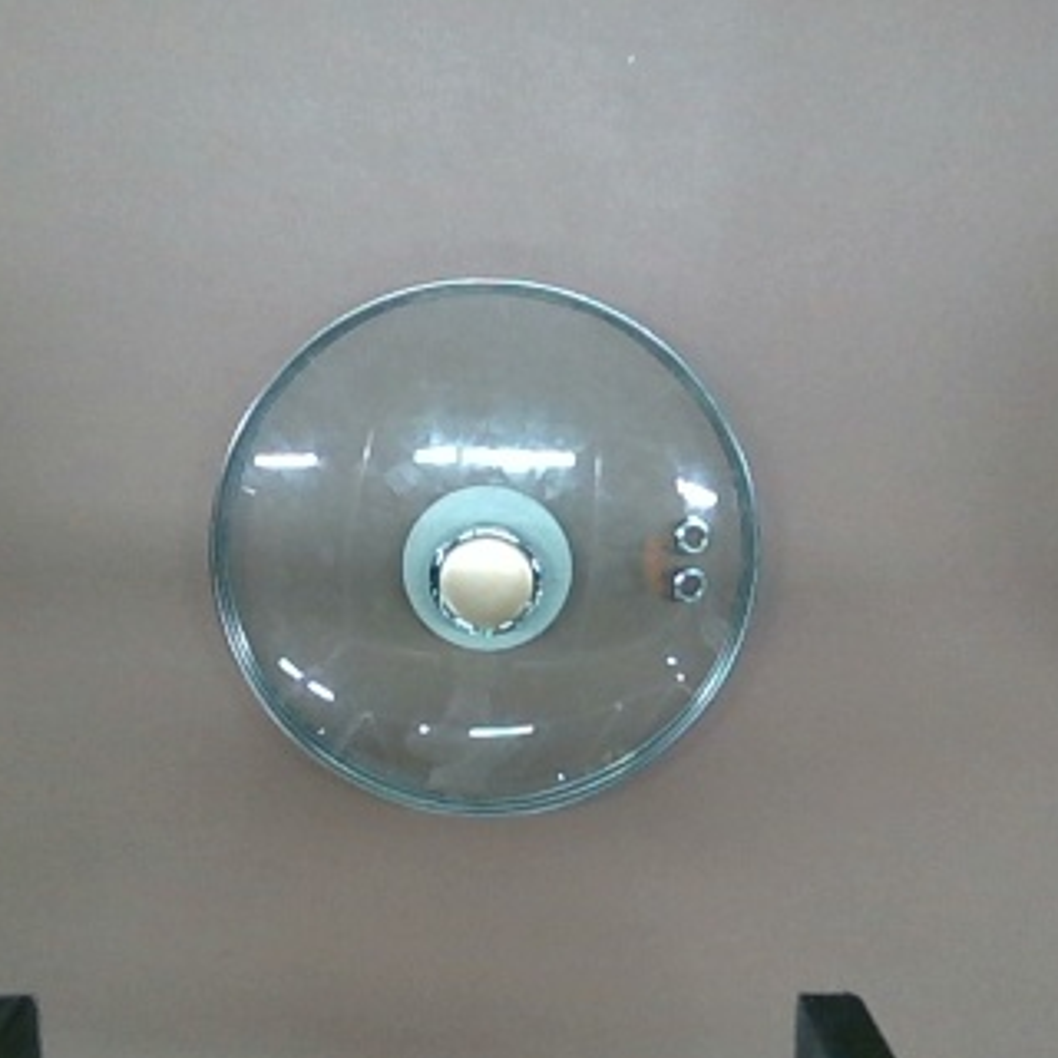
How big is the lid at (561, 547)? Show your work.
Actual size ≈ 23.9 cm
Edge pixels: (213, 547), (755, 547)
Size in pixels = 755 − 213 = 542 px
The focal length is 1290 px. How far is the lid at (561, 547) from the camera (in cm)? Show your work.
Distance from the camera = focal length × actual size ÷ size in pixels = 1290 × 23.9 ÷ 542 = 56.9 cm
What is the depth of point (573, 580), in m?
0.568
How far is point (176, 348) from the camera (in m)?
0.551
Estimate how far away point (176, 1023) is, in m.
0.605
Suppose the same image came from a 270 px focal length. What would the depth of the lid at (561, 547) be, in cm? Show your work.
Distance from the camera = focal length × actual size ÷ size in pixels = 270 × 23.9 ÷ 542 = 11.9 cm
